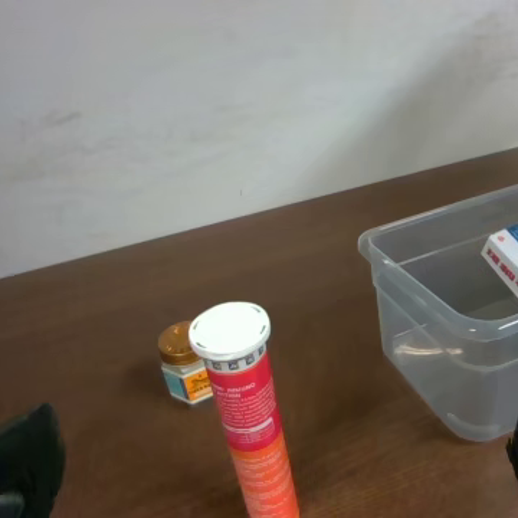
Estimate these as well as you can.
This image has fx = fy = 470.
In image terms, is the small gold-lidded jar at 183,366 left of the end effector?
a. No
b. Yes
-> b.
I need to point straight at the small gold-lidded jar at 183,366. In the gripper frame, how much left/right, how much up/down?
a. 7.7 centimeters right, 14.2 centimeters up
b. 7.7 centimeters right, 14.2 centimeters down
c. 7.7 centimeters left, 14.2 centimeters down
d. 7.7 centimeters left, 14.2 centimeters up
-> c.
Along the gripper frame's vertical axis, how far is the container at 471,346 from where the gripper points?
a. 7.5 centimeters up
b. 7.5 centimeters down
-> b.
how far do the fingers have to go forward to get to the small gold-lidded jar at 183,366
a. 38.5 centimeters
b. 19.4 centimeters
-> b.
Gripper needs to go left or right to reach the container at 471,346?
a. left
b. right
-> b.
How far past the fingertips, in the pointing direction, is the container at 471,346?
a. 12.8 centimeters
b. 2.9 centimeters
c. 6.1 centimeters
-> a.
